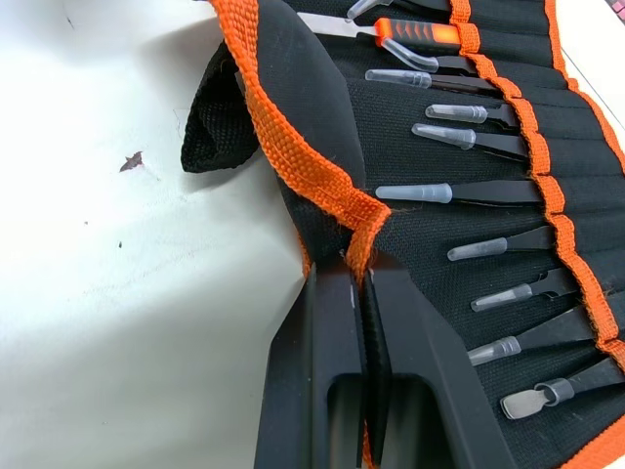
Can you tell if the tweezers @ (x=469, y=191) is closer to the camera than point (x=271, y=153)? Nope
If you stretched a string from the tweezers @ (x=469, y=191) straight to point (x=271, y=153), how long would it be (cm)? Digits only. 7.1
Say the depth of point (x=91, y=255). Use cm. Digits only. 9.1
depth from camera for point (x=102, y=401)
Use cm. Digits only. 8.3
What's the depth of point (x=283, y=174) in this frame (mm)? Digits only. 90
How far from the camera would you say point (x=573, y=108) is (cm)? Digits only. 16.5
